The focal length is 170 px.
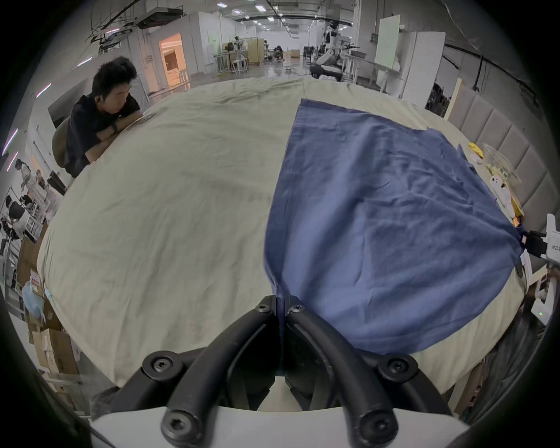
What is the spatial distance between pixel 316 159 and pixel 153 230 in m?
0.219

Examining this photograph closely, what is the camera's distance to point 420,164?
215 mm

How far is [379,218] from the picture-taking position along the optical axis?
0.158m

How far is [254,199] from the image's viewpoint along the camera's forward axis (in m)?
0.173

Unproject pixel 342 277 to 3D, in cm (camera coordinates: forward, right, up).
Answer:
(13.0, 5.3, -4.5)

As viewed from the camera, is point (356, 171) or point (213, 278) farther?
point (356, 171)

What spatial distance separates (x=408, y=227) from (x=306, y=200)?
0.402 feet

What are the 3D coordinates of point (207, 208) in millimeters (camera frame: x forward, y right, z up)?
(167, -78, 17)

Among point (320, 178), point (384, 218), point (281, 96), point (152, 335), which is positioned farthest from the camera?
point (281, 96)

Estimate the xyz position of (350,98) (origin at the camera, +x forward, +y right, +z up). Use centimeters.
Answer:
(41.5, 23.2, 41.9)

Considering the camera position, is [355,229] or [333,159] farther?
[333,159]

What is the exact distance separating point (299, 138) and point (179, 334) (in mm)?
290

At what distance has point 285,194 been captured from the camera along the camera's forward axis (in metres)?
0.176

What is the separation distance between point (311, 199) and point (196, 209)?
12.4 cm

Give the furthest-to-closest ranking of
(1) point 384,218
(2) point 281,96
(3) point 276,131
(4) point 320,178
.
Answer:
(2) point 281,96 > (3) point 276,131 > (4) point 320,178 > (1) point 384,218

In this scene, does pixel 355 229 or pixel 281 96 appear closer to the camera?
pixel 355 229

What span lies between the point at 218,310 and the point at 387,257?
15.8cm

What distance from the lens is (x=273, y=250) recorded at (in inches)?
5.67

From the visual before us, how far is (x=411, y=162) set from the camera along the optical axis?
216mm

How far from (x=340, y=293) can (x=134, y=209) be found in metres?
0.261

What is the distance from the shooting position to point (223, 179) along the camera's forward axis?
189 millimetres

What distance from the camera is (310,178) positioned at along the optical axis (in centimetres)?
18.9

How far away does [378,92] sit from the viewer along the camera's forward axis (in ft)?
1.888
